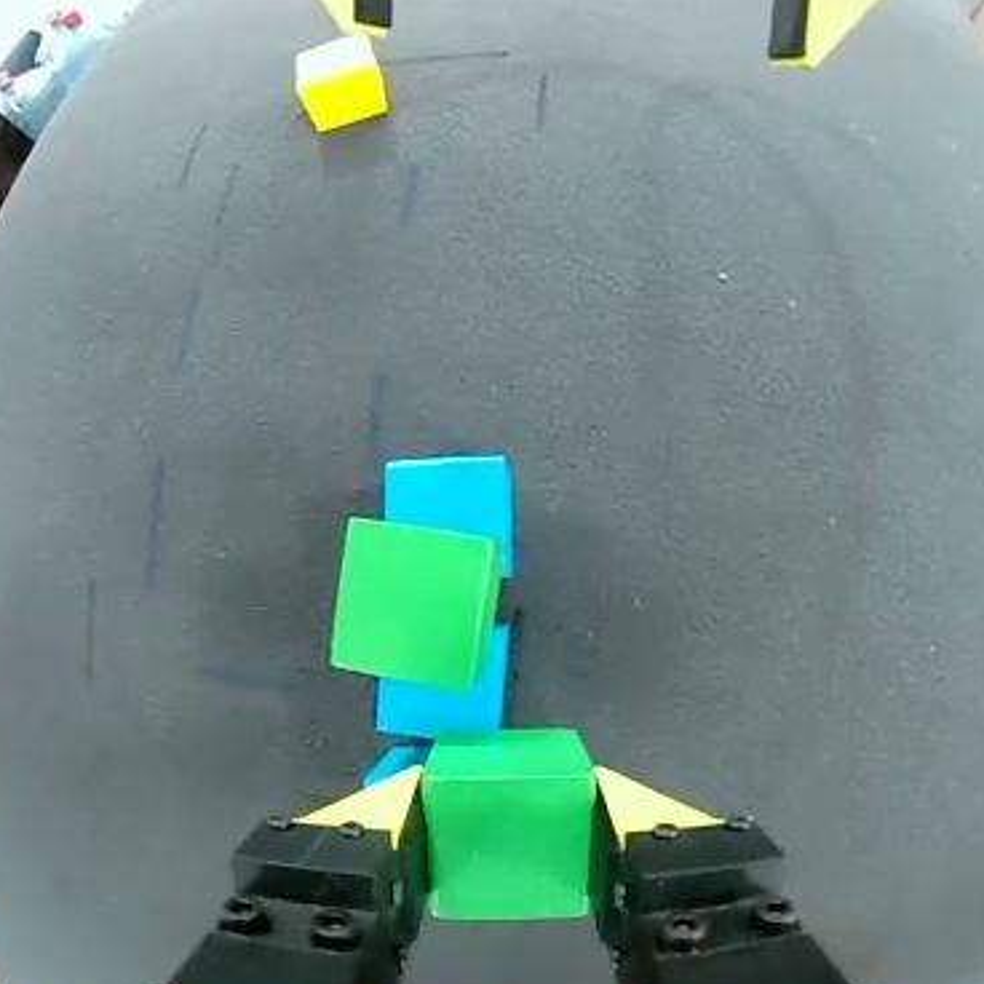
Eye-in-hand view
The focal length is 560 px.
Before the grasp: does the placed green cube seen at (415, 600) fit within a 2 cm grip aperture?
no
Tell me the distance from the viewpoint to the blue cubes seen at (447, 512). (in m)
0.139 m, roughly.
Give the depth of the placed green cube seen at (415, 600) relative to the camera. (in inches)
4.3 in.
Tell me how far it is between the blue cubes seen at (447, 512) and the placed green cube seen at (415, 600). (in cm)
Just about 3.6 cm.
